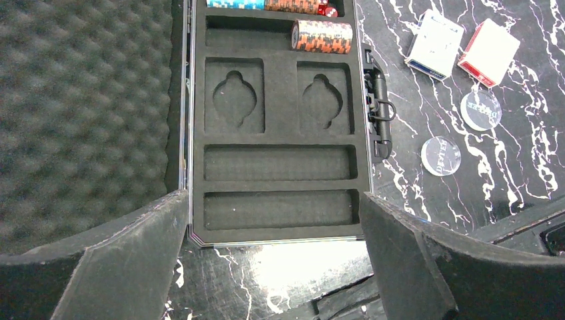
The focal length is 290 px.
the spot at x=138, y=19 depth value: 29.9 centimeters
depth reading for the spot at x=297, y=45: 33.9 centimeters
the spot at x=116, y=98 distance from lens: 27.2 centimeters
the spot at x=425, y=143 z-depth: 41.2 centimeters
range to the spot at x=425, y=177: 40.7 centimeters
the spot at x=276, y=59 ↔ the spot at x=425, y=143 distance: 24.5 centimeters
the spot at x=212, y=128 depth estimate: 32.6 centimeters
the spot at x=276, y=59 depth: 34.0 centimeters
